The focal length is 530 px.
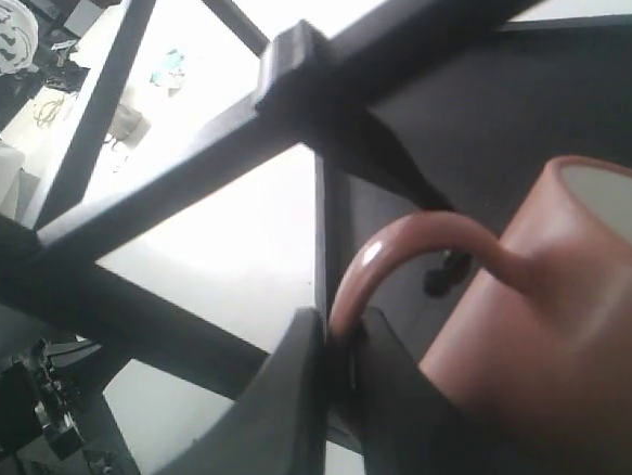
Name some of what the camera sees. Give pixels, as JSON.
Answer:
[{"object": "hook", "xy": [382, 154]}, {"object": "mug", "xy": [565, 321]}]

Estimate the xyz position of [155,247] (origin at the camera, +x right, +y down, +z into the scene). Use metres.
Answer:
(-0.232, 0.015, 0.782)

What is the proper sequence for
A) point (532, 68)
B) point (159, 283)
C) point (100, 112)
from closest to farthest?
point (100, 112) → point (532, 68) → point (159, 283)

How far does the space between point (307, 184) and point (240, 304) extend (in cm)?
15.8

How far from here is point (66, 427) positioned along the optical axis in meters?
0.397

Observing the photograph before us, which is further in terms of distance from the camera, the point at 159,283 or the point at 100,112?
the point at 159,283

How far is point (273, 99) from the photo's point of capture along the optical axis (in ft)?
0.300

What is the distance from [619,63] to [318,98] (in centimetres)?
21.2

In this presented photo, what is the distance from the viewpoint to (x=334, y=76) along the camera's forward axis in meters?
0.091

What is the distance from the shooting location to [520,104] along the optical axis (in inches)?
10.41

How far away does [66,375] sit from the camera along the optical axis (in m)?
0.450

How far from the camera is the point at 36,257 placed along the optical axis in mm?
131

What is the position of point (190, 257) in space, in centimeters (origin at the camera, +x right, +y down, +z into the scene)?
(-16.6, 2.6, 71.2)

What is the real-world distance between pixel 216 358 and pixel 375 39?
0.119 metres

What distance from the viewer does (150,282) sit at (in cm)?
74.2

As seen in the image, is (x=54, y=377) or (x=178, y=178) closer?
(x=178, y=178)

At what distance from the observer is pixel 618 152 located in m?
0.222

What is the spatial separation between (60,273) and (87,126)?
0.213ft
